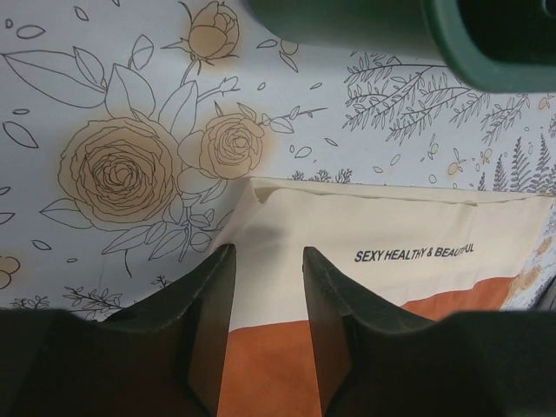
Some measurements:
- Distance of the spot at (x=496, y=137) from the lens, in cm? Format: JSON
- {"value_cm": 22}
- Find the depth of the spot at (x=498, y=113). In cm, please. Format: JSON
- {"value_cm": 21}
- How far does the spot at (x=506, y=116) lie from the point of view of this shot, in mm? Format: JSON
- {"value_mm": 213}
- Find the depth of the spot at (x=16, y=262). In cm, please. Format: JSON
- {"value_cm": 11}
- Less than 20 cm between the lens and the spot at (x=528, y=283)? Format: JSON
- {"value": false}
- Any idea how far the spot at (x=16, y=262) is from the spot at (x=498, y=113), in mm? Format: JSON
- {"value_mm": 256}
